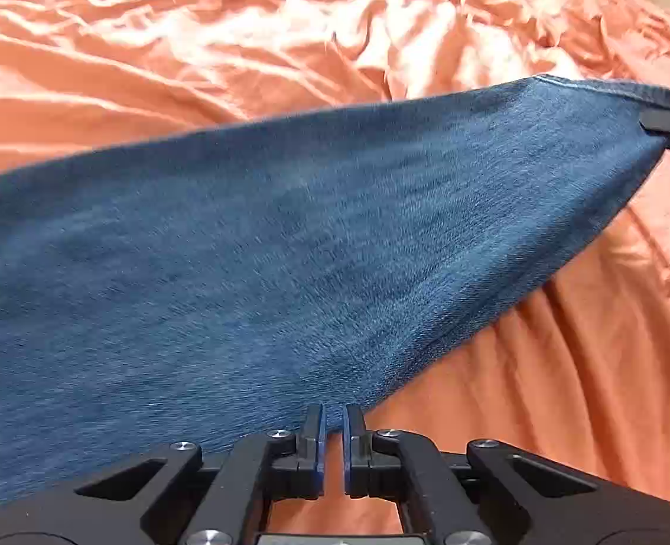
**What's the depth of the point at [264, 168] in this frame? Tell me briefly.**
I'd estimate 263 mm.

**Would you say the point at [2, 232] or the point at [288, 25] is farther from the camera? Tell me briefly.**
I think the point at [288, 25].

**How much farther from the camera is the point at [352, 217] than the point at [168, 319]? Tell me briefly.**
Estimated 50 mm.

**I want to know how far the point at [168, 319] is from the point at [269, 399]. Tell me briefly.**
Around 64 mm, point to point.

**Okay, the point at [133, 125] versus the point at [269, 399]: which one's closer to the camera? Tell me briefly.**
The point at [269, 399] is nearer the lens.

